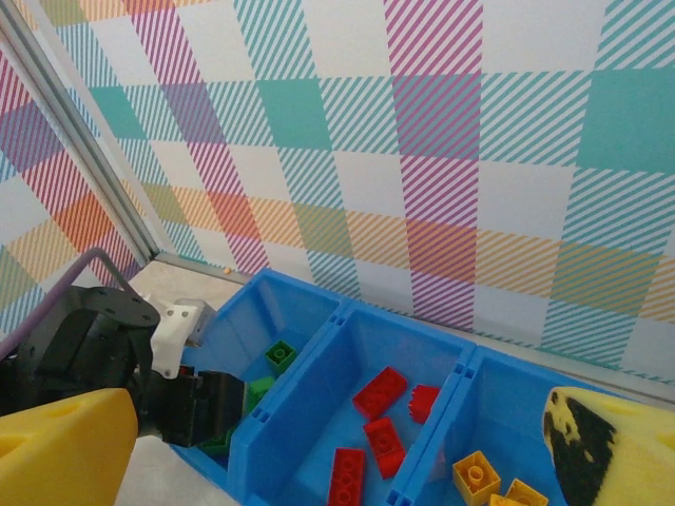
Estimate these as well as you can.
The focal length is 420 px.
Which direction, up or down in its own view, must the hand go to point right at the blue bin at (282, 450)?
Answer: down
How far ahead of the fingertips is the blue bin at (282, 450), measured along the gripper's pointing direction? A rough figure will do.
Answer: 23 cm
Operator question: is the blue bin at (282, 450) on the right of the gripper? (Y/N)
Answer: N
